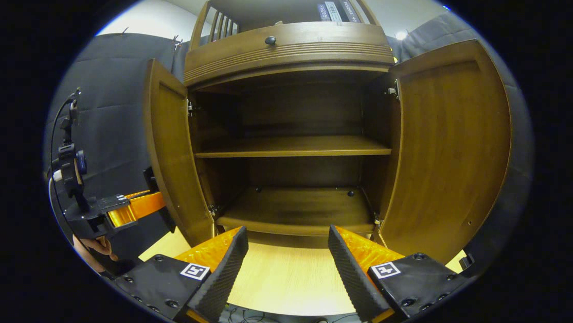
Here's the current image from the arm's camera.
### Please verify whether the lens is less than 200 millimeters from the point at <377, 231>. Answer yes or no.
No

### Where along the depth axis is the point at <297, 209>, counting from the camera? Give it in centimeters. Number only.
59

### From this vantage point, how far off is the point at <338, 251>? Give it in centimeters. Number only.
11

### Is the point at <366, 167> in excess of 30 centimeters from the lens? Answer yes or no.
Yes

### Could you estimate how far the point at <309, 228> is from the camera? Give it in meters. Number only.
0.49

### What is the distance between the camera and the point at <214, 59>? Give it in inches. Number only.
13

